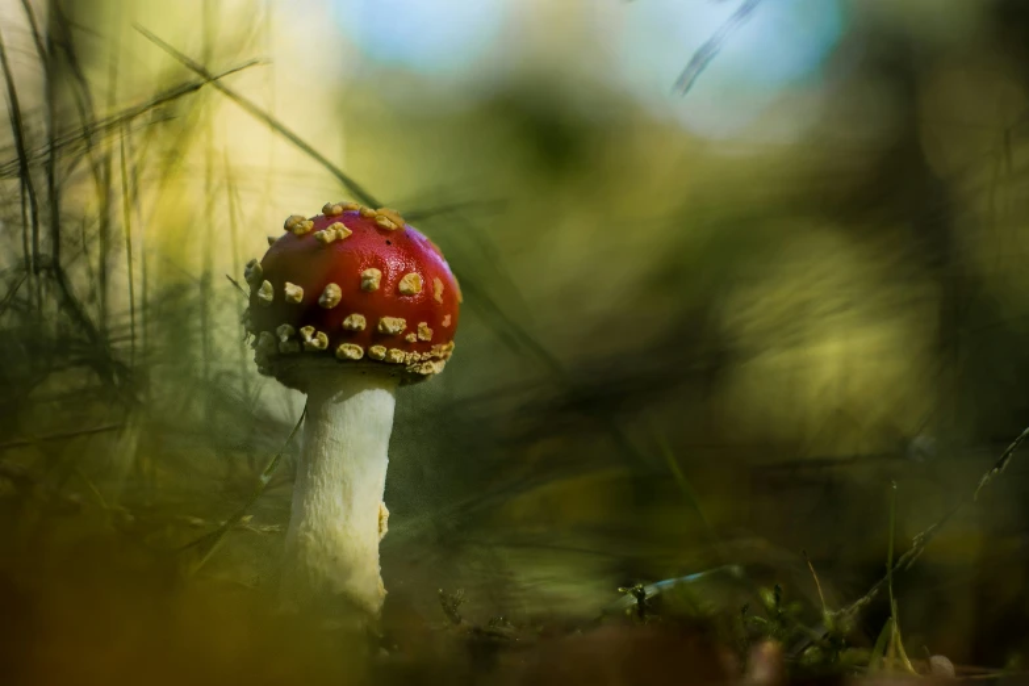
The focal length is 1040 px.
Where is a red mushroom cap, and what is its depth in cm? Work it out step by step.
Location: (354, 295)
Edge pixels: (249, 281), (459, 305)
Span in the image = √((459 − 249)² + (305 − 281)²) = 211 px
True span ≈ 5.3 cm
Depth = focal length × true span / span in the image = 1040 × 5.3 / 211 = 26.1 cm
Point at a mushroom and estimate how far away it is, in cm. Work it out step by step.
Location: (347, 380)
Edge pixels: (331, 605), (359, 206)
Span in the image = √((359 − 331)² + (605 − 206)²) = 400 px
True span ≈ 10.2 cm
Depth = focal length × true span / span in the image = 1040 × 10.2 / 400 = 26.5 cm
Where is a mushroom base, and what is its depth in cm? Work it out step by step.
Location: (339, 494)
Edge pixels: (331, 615), (350, 373)
Span in the image = √((350 − 331)² + (615 − 373)²) = 243 px
True span ≈ 6.4 cm
Depth = focal length × true span / span in the image = 1040 × 6.4 / 243 = 27.4 cm
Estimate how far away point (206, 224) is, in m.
0.35
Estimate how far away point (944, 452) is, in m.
0.39
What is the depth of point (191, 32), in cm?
33.1
